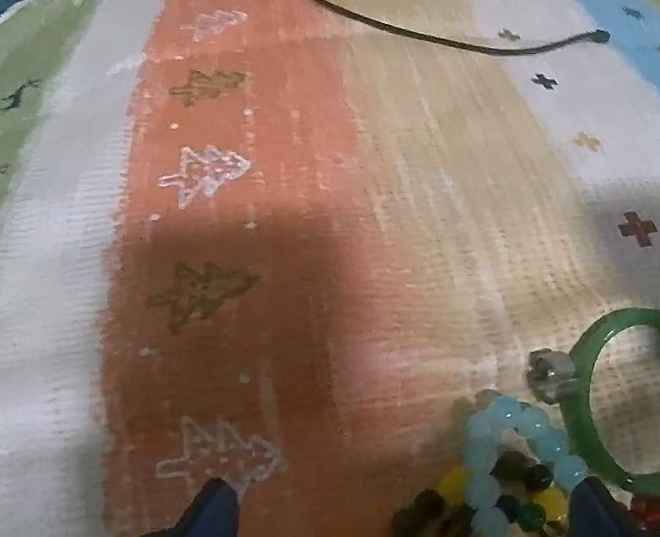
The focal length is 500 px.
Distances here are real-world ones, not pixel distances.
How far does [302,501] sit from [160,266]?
0.352ft

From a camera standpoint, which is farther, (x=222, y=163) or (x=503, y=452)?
(x=222, y=163)

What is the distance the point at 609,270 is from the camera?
0.612ft

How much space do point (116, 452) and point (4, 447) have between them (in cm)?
5.2

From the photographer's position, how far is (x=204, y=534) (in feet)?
0.291

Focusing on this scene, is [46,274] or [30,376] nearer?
[30,376]

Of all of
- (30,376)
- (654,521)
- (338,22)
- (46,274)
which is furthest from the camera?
(338,22)

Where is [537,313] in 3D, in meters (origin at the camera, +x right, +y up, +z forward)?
(0.079, -0.016, 0.177)

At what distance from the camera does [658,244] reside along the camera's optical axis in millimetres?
193

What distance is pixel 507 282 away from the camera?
0.185 metres

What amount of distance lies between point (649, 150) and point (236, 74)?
0.763ft

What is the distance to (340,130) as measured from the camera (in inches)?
9.23

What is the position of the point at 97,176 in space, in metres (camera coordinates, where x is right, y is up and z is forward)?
(-0.115, 0.049, 0.224)

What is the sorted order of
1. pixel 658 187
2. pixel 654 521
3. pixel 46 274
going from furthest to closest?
pixel 658 187 > pixel 46 274 > pixel 654 521

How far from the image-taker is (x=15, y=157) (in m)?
0.242

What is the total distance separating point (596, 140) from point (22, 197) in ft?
0.987

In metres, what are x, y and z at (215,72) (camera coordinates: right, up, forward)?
(-0.068, 0.114, 0.265)

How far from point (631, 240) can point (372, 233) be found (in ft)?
0.387

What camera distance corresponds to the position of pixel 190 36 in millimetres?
290

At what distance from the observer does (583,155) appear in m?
0.225

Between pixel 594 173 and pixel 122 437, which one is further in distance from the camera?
pixel 594 173

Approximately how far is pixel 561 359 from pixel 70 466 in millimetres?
183

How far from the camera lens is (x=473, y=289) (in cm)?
18.4
